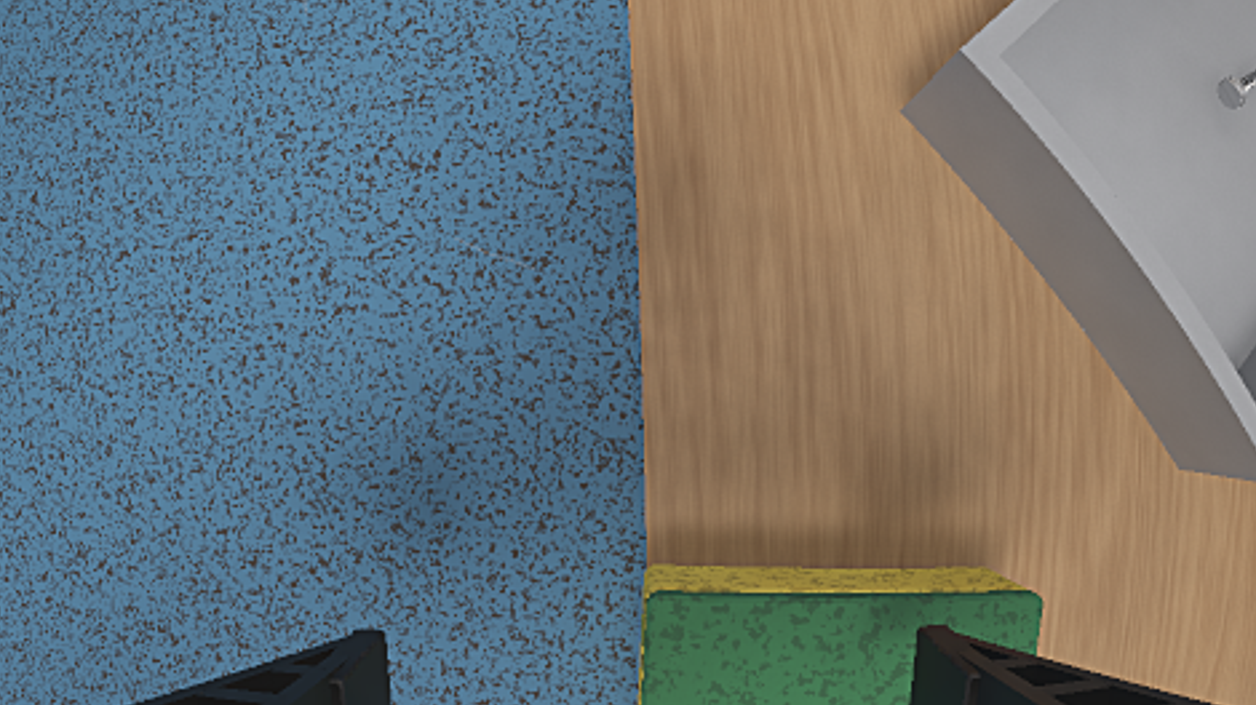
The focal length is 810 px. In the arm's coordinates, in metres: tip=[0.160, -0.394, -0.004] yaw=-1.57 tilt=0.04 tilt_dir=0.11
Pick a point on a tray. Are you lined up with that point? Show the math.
Tray: at (1201, 174)
Going straight down, the gripper lands at: (649, 636)
Offset right in the picture ≈ 0.165 m
Offset up in the picture ≈ 0.115 m
Picture right, in the arm's axes = (cos(yaw), sin(yaw)) = (cos(-1.57), sin(-1.57)) = (0.001, -1.000)
Picture up, in the arm's axes = (-sin(yaw), cos(yaw)) = (1.000, 0.001)
Move = offset right * picture right + offset up * picture up = 0.165 * (0.001, -1.000) + 0.115 * (1.000, 0.001) = (0.115, -0.165) m
New position = tip + move = (0.160, -0.394) + (0.115, -0.165) = (0.275, -0.559) m
Length of the move = sqrt(0.115^2 + (-0.165)^2) = 0.201 m
Lined up (within 0.02 m)? 0.201 >= 0.02, so no
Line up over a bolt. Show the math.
Bolt: at (1235, 89)
Going straight down, the gripper lands at: (649, 636)
Offset right in the picture ≈ 0.177 m
Offset up in the picture ≈ 0.141 m
Picture right, in the arm's axes = (cos(yaw), sin(yaw)) = (cos(-1.57), sin(-1.57)) = (0.001, -1.000)
Picture up, in the arm's axes = (-sin(yaw), cos(yaw)) = (1.000, 0.001)
Move = offset right * picture right + offset up * picture up = 0.177 * (0.001, -1.000) + 0.141 * (1.000, 0.001) = (0.141, -0.177) m
New position = tip + move = (0.160, -0.394) + (0.141, -0.177) = (0.301, -0.571) m
Length of the move = sqrt(0.141^2 + (-0.177)^2) = 0.226 m
Lined up to begin with (within 0.02 m)? 0.226 >= 0.02, so no
